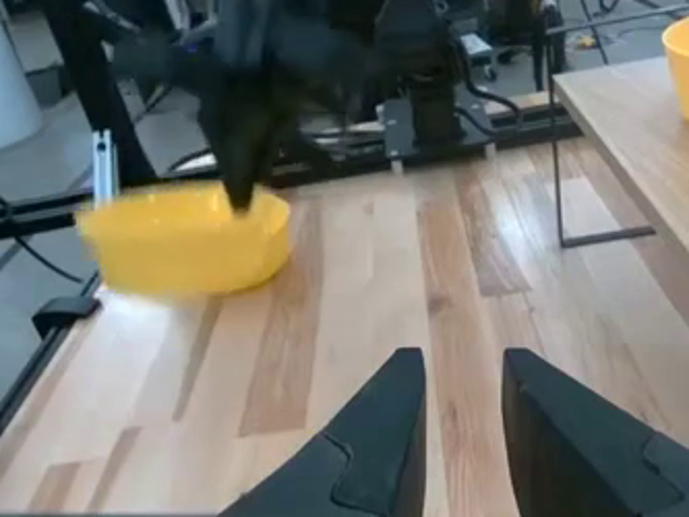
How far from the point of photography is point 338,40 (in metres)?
0.419

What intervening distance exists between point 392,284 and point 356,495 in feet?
1.667

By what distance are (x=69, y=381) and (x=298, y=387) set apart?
19.7cm

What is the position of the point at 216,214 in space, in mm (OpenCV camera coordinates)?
(-112, -39, 605)

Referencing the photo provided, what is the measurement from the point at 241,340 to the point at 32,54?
3992mm

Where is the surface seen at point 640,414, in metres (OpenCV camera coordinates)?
(0.177, 0.094, 0.388)

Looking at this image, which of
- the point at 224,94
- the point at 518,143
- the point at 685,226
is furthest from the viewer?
the point at 518,143

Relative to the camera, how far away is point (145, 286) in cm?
62.3

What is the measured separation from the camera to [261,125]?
17.26 inches

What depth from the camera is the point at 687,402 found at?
387 millimetres

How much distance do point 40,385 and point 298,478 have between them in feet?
1.799

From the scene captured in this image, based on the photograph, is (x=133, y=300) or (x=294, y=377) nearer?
(x=294, y=377)

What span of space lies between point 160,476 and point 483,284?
277 mm

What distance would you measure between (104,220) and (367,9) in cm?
73.4

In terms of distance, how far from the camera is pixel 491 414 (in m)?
0.416

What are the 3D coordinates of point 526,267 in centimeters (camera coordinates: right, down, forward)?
(15.1, 0.8, 54.6)

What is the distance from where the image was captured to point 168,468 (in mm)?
440

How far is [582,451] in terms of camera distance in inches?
2.73

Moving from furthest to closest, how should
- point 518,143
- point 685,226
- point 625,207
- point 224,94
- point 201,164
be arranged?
point 201,164 → point 518,143 → point 625,207 → point 224,94 → point 685,226

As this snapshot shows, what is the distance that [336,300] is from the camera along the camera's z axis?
1.852 ft

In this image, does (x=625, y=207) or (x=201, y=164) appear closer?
(x=625, y=207)

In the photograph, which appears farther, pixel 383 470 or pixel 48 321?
pixel 48 321

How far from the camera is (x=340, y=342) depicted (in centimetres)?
51.5
